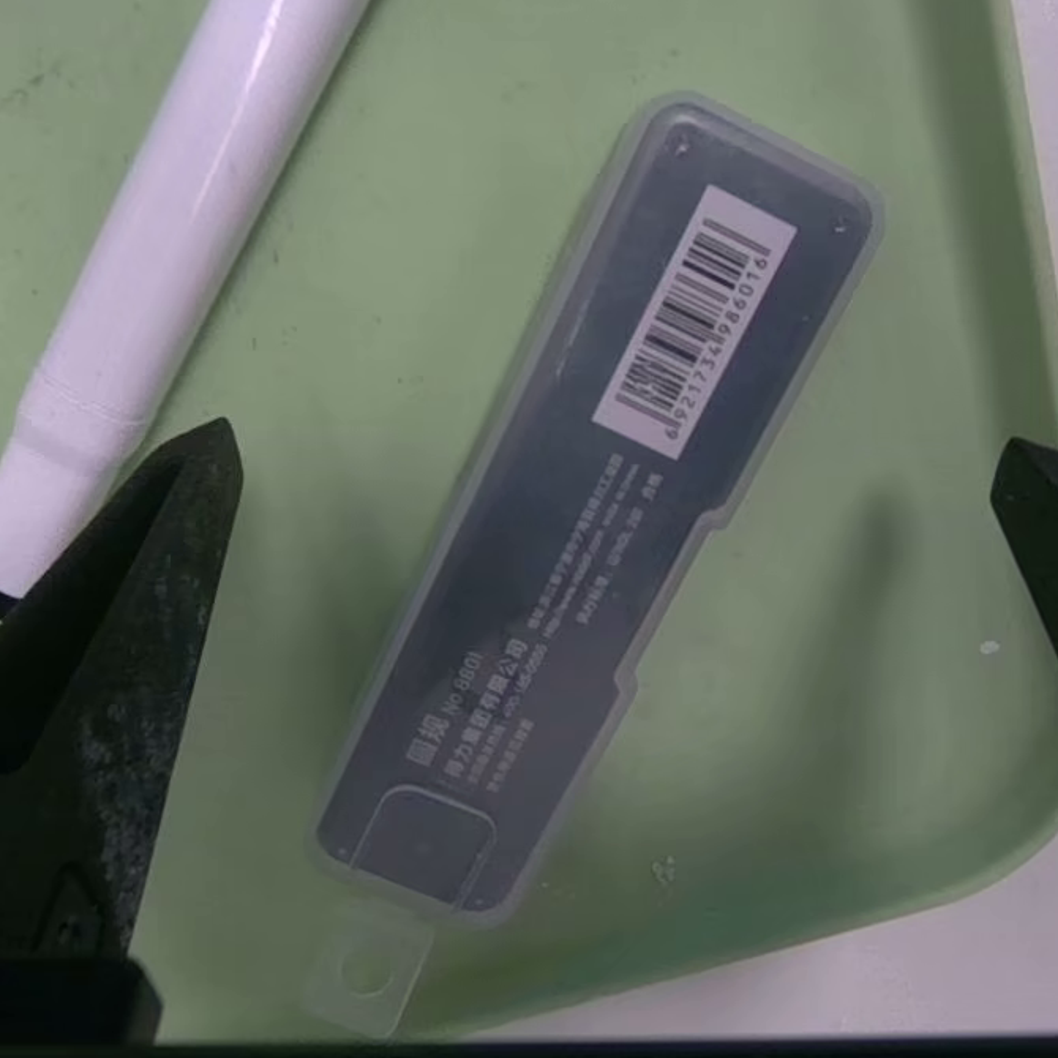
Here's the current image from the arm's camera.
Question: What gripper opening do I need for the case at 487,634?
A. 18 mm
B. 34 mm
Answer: B

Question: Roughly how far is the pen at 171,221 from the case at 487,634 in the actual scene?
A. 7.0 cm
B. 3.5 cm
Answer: A

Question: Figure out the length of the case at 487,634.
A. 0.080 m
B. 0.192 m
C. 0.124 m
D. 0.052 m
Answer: C

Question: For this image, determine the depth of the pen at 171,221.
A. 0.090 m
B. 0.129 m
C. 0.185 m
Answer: B

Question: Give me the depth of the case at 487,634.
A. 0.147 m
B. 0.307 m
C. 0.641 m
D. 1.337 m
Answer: A

